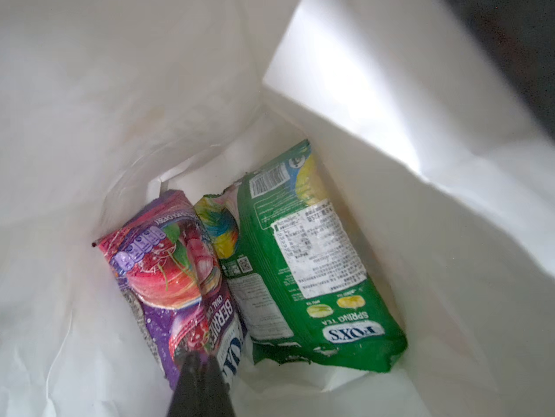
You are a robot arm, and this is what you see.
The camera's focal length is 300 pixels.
Prompt: Is the gap between the camera and pixel (137,320) smaller than 0.3 metres?
[A] Yes [B] No
Response: [A] Yes

Prompt: Depth-wise, how much farther is pixel (280,260) than pixel (124,277)?
[A] 0.075 metres [B] 0.042 metres [C] 0.134 metres [D] 0.024 metres
Response: [A] 0.075 metres

Prompt: Please report the distance between the lens and pixel (238,314).
[A] 0.577 metres [B] 0.263 metres [C] 0.120 metres [D] 1.266 metres
Response: [B] 0.263 metres

